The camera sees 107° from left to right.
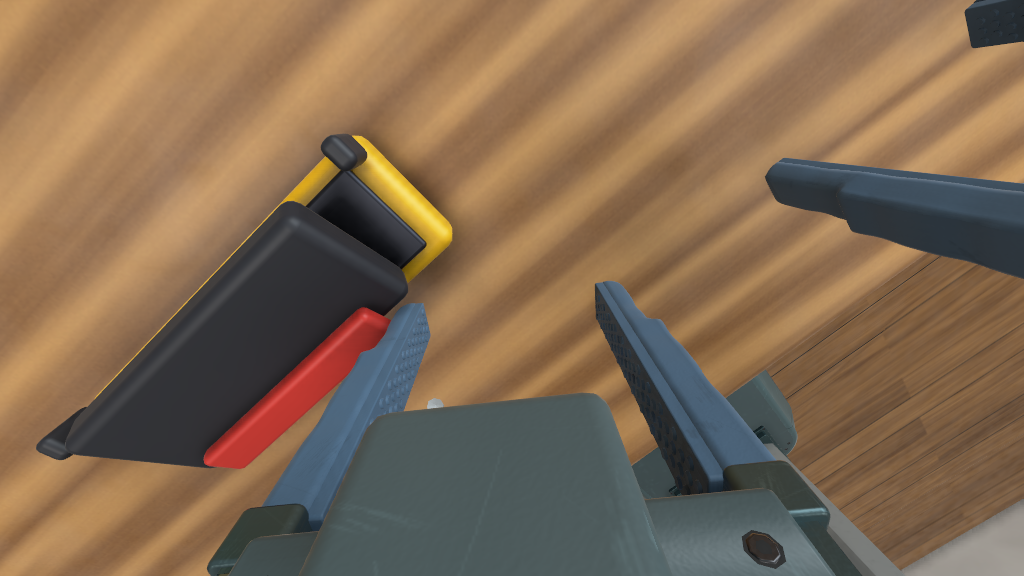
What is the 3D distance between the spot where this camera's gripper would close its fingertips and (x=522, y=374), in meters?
0.075

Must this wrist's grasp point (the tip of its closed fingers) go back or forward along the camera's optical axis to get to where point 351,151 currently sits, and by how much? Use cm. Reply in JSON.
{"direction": "back", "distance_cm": 3.9}

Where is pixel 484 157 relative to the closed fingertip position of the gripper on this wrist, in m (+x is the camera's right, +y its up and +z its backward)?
(-0.012, 0.070, -0.009)

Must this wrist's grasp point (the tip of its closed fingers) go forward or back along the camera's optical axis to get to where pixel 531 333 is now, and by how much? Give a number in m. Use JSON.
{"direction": "forward", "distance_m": 0.051}

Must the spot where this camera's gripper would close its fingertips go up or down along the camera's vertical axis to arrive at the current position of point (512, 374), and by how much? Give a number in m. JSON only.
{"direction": "down", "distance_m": 0.042}

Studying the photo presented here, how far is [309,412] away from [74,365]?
0.108 m

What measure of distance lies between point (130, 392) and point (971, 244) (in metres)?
0.261

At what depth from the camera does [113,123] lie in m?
0.152

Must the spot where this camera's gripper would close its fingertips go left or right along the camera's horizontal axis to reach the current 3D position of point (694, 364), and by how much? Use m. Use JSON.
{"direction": "right", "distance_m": 0.050}

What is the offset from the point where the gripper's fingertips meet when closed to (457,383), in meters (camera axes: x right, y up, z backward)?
(-0.031, -0.046, -0.057)

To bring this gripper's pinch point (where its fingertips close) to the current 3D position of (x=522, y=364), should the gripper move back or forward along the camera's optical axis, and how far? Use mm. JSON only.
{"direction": "forward", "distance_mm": 58}

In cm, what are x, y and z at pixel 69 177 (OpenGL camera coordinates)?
(-18.1, 4.5, -15.7)

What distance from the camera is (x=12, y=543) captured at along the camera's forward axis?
0.732 ft

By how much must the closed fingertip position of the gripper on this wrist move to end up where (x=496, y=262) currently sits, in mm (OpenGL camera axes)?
(-7, 23, -31)

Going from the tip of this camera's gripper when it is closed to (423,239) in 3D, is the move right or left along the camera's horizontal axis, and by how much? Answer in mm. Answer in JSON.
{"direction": "left", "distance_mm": 37}

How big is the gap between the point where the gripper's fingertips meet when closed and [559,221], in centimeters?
5.7

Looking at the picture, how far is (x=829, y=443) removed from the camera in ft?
4.662

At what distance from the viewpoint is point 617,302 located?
0.143 m

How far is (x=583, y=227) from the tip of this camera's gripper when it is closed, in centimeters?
6.3

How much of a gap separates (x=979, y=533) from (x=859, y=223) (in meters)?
2.943
